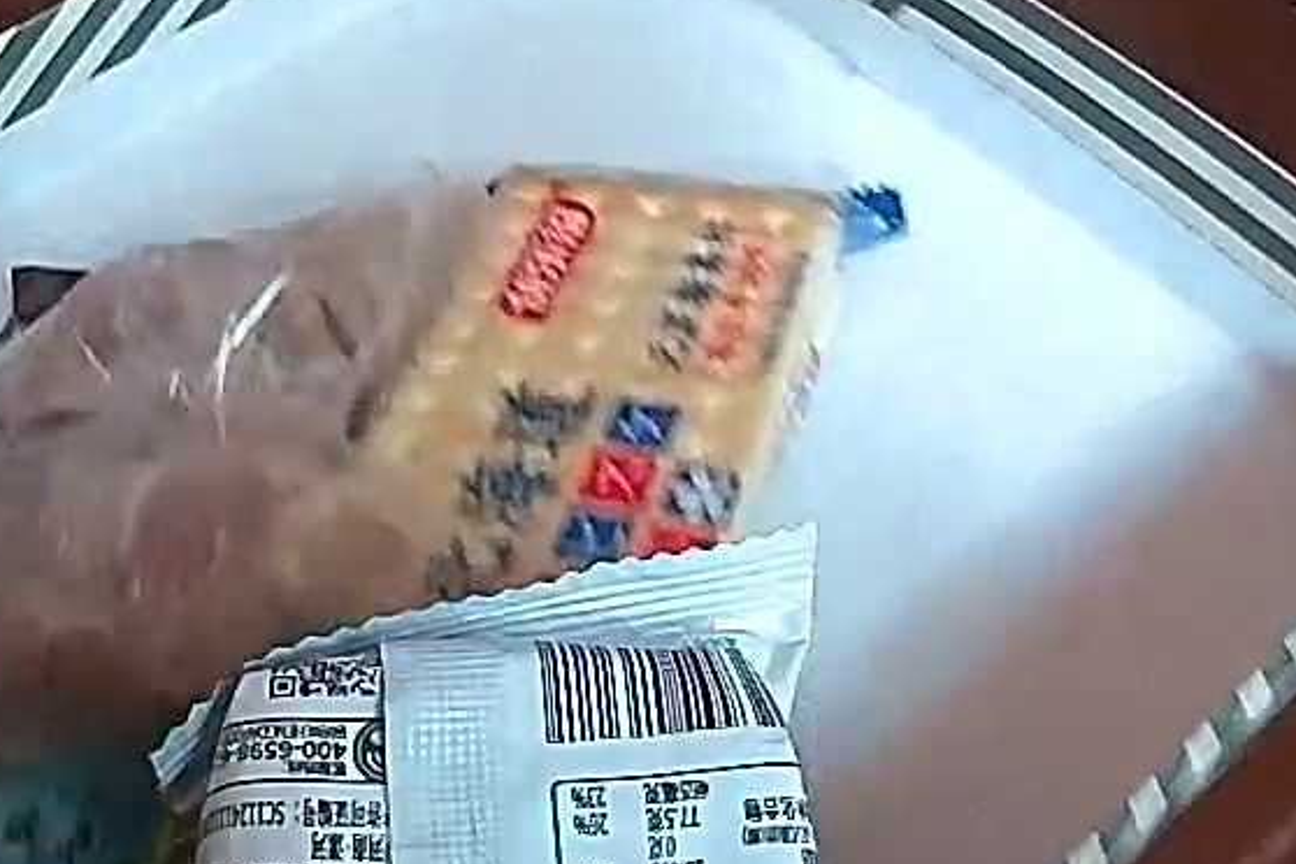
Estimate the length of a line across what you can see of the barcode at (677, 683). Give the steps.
Real size ≈ 1.9 cm
Endpoints: (541, 694), (758, 677)
Size in pixels = √((758 − 541)² + (694 − 677)²) = 218 px
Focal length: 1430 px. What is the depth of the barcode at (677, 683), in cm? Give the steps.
Depth = focal length × real size ÷ size in pixels = 1430 × 1.9 ÷ 218 = 12.5 cm
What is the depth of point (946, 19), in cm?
22.9
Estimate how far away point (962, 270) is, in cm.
22.6
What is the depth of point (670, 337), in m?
0.20
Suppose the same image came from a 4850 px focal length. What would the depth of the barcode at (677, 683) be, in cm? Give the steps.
Depth = focal length × real size ÷ size in pixels = 4850 × 1.9 ÷ 218 = 42.3 cm
